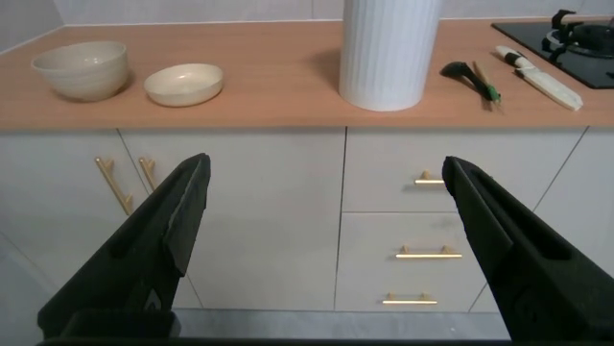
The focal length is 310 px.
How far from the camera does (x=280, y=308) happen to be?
101.6 centimetres

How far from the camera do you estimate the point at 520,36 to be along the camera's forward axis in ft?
2.529

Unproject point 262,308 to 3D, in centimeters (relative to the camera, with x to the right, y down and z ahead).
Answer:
(-14.5, 43.5, 101.8)

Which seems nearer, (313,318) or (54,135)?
(54,135)

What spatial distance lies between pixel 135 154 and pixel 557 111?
2.358 feet

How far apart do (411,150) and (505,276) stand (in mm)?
478

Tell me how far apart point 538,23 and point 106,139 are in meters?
1.084

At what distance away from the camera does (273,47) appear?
2.434 feet

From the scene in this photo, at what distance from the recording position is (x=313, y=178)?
59.6cm

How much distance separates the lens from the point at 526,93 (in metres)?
0.551

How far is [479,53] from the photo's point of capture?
0.695 meters

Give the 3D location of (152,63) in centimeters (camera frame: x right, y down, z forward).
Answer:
(-33.8, -23.7, 68.3)

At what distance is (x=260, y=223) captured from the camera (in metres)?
0.701

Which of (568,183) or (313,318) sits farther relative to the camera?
(313,318)

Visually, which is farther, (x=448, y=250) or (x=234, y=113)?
(x=448, y=250)

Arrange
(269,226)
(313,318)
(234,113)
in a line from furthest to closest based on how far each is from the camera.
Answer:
(313,318)
(269,226)
(234,113)

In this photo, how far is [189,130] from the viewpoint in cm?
52.7

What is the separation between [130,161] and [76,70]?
6.84 inches

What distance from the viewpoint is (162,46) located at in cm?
76.9

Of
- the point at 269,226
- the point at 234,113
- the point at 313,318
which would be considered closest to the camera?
the point at 234,113

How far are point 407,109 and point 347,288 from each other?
590 mm

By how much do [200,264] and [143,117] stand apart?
18.76 inches

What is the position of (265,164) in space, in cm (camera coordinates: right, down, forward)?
(-7.6, -1.5, 57.6)
